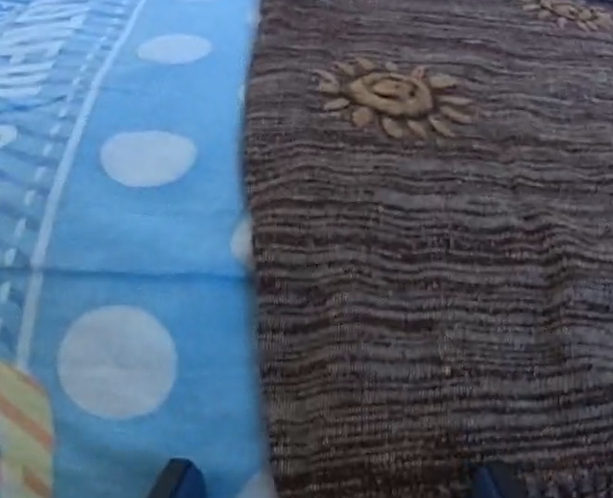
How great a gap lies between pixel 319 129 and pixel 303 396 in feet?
0.303

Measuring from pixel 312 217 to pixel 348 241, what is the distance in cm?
1.3

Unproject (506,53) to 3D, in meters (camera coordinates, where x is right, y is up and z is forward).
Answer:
(0.085, 0.088, 0.227)

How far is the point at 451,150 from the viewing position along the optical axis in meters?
0.175

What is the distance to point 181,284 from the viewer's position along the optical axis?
141 millimetres

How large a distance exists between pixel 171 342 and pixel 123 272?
26mm

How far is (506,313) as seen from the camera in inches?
5.33

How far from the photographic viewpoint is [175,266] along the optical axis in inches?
5.70

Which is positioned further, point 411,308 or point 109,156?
point 109,156

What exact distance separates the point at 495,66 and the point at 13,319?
199mm

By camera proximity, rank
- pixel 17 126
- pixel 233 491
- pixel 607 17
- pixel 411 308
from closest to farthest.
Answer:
pixel 233 491, pixel 411 308, pixel 17 126, pixel 607 17

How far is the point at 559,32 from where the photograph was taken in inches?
9.77

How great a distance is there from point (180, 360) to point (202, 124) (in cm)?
8.8

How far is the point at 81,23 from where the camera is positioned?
0.248 m

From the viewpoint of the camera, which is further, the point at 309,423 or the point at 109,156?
the point at 109,156

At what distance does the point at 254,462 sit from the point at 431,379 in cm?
4.4

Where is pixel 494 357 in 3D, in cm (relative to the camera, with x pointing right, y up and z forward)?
(4.5, -2.5, 12.8)

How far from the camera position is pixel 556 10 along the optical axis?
26.8 cm

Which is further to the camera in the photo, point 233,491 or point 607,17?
point 607,17

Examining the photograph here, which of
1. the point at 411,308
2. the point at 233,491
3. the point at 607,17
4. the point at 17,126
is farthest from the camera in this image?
the point at 607,17

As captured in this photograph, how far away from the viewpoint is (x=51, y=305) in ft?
0.447

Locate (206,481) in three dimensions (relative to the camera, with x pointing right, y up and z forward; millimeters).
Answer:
(-22, -49, 111)

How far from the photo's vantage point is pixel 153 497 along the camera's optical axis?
0.094 meters
